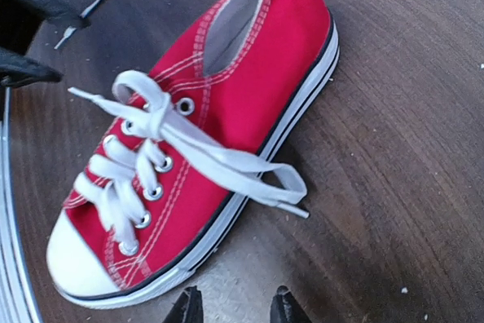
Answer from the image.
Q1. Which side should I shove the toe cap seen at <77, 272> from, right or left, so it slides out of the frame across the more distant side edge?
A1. left

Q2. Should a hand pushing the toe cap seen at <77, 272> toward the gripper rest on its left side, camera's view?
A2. yes

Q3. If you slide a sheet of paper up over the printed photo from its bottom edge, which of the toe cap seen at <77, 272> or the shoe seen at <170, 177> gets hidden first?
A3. the toe cap

